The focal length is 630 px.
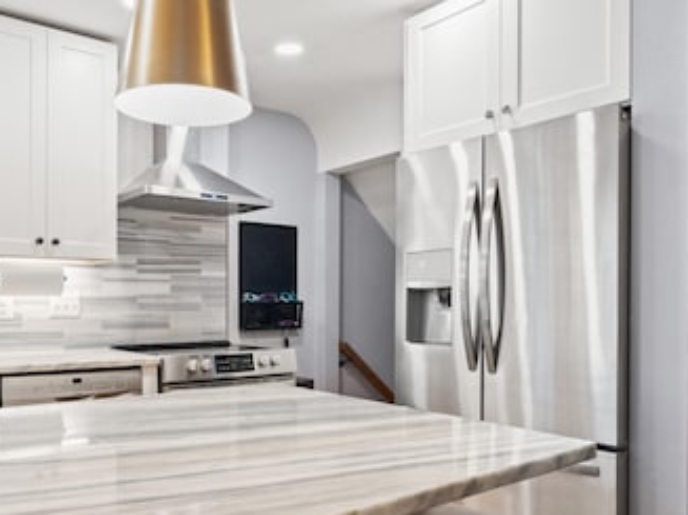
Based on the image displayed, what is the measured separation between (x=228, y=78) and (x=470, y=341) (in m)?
1.51

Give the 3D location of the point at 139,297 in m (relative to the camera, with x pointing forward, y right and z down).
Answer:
(3.58, -1.20, 0.23)

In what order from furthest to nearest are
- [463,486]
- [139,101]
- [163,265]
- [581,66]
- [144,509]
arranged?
[163,265]
[581,66]
[139,101]
[463,486]
[144,509]

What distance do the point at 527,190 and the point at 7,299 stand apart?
2.47 meters

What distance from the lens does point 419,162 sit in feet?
9.10

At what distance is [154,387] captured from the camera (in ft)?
9.43

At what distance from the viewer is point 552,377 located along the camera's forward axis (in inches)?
89.8

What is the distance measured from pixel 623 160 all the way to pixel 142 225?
99.7 inches

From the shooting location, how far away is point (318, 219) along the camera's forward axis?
4.56 m

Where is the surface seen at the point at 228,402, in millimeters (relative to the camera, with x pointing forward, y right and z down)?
(1736, -330, 408)

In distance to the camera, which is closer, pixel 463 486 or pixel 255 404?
pixel 463 486

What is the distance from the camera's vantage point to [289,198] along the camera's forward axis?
14.6ft

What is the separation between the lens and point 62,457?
110 centimetres

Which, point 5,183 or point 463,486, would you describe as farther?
point 5,183

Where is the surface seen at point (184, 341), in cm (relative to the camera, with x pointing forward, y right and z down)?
(377, -99, 52)

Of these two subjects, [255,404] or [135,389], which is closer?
[255,404]

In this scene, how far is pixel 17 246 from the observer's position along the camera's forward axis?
9.20ft

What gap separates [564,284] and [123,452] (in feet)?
5.37

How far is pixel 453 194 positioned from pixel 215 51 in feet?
4.77

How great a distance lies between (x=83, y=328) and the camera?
330 cm

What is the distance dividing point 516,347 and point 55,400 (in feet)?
6.14

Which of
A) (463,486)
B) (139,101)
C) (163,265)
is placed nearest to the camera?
(463,486)

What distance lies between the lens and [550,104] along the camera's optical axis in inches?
96.6
